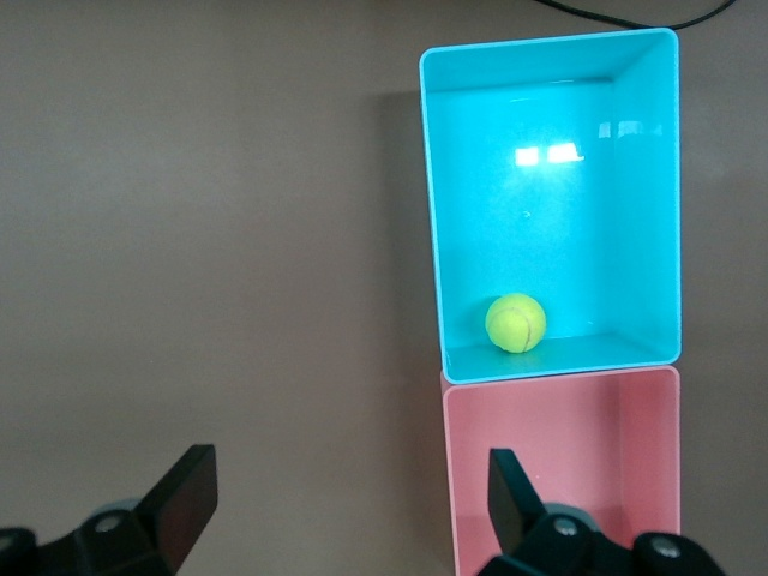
Project the fingertip-to-tennis ball vector onto the approach axis: how long is it, in centimeters? No need to be exact. Don't use digits.
Answer:
thirty-four centimetres
My fingers vs the tennis ball: how far apart, left to right, in centimeters? No need to be exact. Don't use digits.
Answer:
fifteen centimetres right
